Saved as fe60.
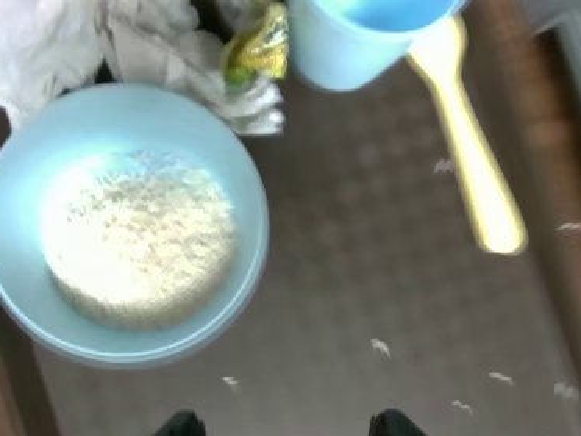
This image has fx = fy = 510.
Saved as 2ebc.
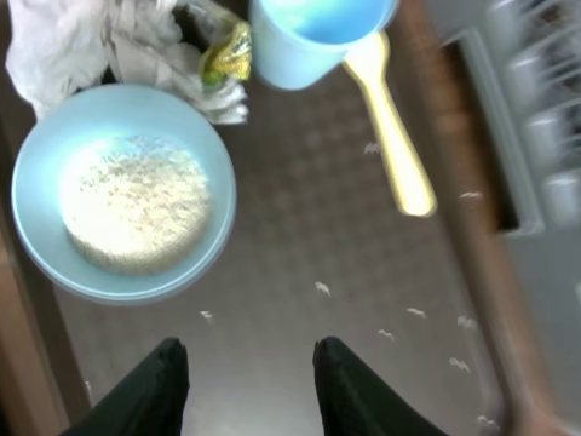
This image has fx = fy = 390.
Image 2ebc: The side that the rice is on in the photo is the left.
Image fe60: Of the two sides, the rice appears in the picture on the left.
